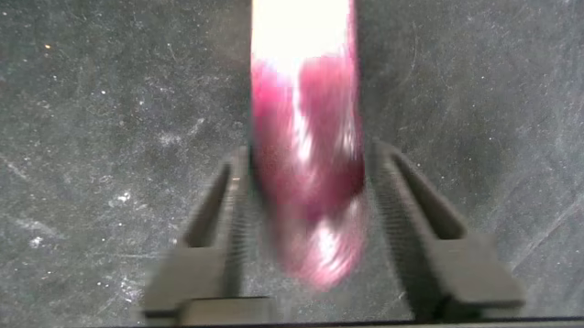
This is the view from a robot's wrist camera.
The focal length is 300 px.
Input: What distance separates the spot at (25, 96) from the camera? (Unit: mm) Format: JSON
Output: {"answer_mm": 108}
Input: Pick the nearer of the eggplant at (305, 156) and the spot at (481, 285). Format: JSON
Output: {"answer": "spot at (481, 285)"}
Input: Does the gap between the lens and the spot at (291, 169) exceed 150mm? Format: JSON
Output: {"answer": false}
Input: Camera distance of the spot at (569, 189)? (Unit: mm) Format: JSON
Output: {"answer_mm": 225}
